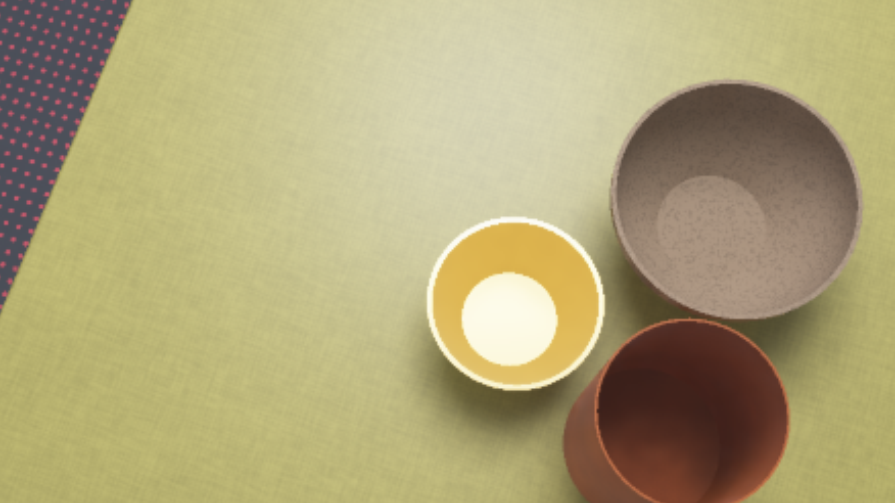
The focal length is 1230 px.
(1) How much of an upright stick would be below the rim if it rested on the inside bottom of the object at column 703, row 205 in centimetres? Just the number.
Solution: 5.7
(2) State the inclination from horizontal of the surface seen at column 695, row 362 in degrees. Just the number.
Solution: 90
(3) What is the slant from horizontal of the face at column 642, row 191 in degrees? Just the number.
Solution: 48
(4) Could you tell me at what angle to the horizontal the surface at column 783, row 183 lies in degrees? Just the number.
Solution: 48
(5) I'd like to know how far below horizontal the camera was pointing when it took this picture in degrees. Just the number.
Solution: 74
